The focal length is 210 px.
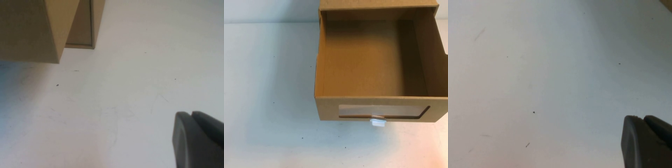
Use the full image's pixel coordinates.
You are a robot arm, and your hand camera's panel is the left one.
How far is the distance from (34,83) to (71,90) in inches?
2.53

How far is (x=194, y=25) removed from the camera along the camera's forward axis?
19.33 inches

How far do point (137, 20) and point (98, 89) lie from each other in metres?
0.265

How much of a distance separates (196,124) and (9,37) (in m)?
0.145

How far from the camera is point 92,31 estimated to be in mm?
392

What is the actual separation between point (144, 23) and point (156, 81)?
8.37 inches

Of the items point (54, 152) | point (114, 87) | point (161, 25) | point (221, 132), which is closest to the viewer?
point (221, 132)

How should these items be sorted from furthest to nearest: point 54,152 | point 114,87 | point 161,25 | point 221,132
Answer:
point 161,25
point 114,87
point 54,152
point 221,132

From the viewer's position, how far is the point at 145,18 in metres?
0.520

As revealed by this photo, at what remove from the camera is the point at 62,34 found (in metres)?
0.185

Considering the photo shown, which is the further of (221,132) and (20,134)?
(20,134)

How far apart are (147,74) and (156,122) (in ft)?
0.330

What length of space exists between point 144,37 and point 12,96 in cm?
28.0

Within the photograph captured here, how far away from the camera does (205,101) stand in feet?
0.994

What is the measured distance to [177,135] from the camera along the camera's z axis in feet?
0.361

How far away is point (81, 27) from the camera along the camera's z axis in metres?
0.391

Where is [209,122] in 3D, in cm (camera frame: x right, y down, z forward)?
(4.6, 1.6, 9.8)

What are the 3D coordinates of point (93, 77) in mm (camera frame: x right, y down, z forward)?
(-26, -15, 346)

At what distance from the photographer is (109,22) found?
0.507 metres

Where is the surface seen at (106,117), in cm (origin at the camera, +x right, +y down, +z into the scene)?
(-0.4, 4.2, 28.2)

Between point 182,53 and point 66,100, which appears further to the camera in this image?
point 182,53

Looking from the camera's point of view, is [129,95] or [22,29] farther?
[129,95]

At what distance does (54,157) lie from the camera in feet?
0.786
